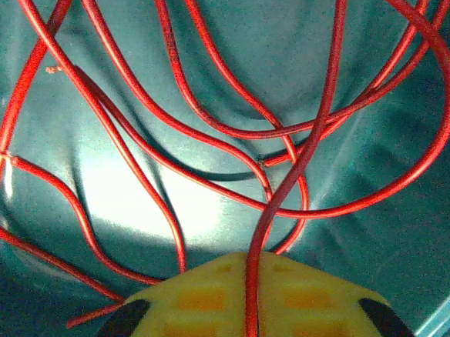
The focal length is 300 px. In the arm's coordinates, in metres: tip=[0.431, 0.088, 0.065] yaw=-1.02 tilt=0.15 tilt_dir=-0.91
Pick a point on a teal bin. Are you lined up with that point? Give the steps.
Teal bin: pixel (417, 248)
Spot straight below the gripper: (235, 191)
Offset right in the picture ≈ 0.054 m
Offset up in the picture ≈ 0.001 m
Picture right, in the arm's axes = (cos(yaw), sin(yaw)) = (cos(-1.02), sin(-1.02)) = (0.523, -0.852)
Picture up, in the arm's axes = (-sin(yaw), cos(yaw)) = (0.852, 0.523)
Move = offset right * picture right + offset up * picture up = 0.054 * (0.523, -0.852) + 0.001 * (0.852, 0.523) = (0.029, -0.045) m
New position = tip + move = (0.431, 0.088) + (0.029, -0.045) = (0.460, 0.043) m
Length of the move = sqrt(0.029^2 + (-0.045)^2) = 0.054 m
Lined up (within 0.02 m)? 0.054 >= 0.02, so no
